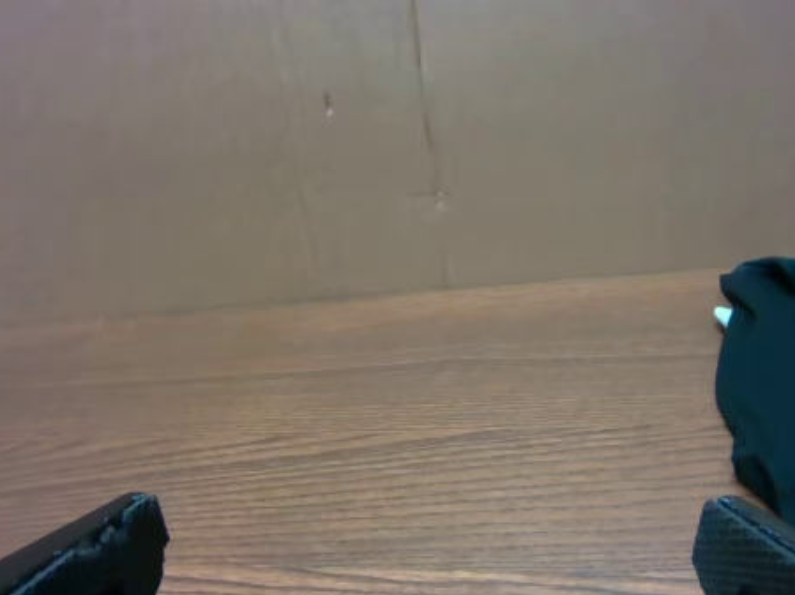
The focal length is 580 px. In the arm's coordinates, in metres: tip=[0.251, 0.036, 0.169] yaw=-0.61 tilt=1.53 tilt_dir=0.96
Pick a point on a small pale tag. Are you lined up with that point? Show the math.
Small pale tag: at (723, 318)
Spot straight below the gripper: below the picture
Error right in the picture: about 0.215 m
Error up in the picture: about 0.350 m
Picture right, in the arm's axes = (cos(yaw), sin(yaw)) = (cos(-0.61), sin(-0.61)) = (0.820, -0.573)
Picture up, in the arm's axes = (-sin(yaw), cos(yaw)) = (0.573, 0.820)
Move = error right * picture right + error up * picture up = 0.215 * (0.820, -0.573) + 0.350 * (0.573, 0.820) = (0.377, 0.164) m
Goal = tip + move = (0.251, 0.036) + (0.377, 0.164) = (0.628, 0.200) m
Distance to move = sqrt(0.377^2 + 0.164^2) = 0.411 m
Lined up (within 0.02 m)? 0.411 >= 0.02, so no
